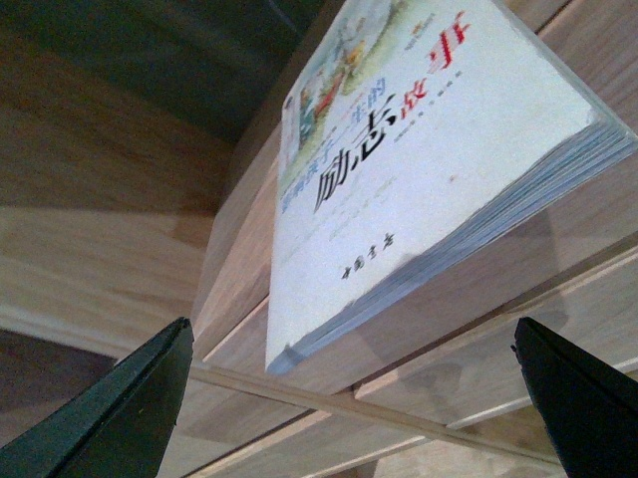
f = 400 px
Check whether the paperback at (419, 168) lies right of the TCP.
yes
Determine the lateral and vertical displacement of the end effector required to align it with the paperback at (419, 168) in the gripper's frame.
22 mm right, then 29 mm up
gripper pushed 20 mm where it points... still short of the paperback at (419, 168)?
yes
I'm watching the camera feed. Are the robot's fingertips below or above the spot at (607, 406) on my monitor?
above
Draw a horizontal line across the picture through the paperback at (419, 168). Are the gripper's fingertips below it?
yes
